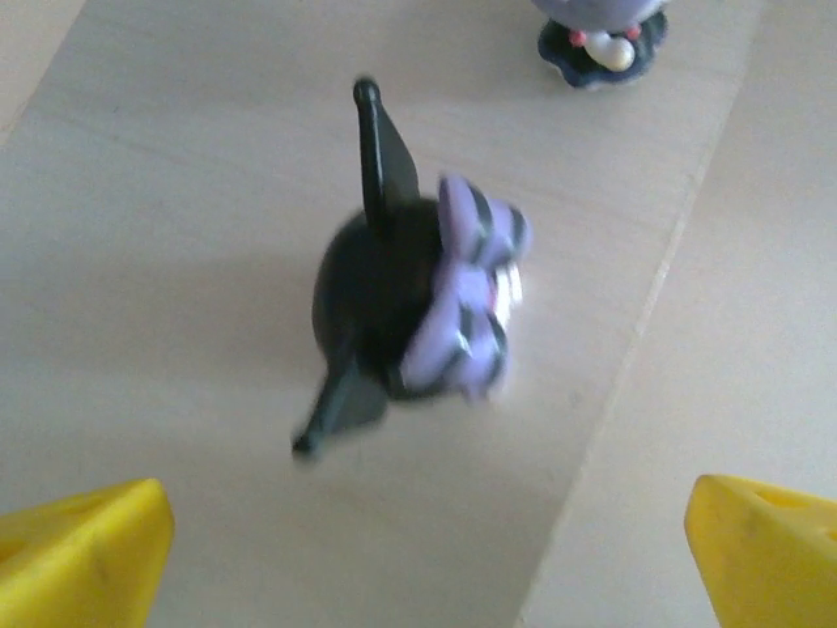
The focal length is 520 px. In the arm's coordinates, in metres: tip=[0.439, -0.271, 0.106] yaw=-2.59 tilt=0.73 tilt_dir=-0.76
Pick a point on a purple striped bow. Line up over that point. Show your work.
Purple striped bow: pixel (454, 317)
Spot straight below the gripper: (448, 494)
Error right in the picture ≈ 0.011 m
Error up in the picture ≈ 0.027 m
Picture right, in the arm's axes = (cos(yaw), sin(yaw)) = (cos(-2.59), sin(-2.59)) = (-0.852, -0.524)
Picture up, in the arm's axes = (-sin(yaw), cos(yaw)) = (0.524, -0.852)
Move = error right · picture right + error up · picture up = 0.011 · (-0.852, -0.524) + 0.027 · (0.524, -0.852) = (0.005, -0.029) m
New position = tip + move = (0.439, -0.271) + (0.005, -0.029) = (0.444, -0.300) m
Distance to move = √(0.005² + (-0.029)²) = 0.029 m
Already lined up (within 0.02 m)? 0.029 ≥ 0.02, so no
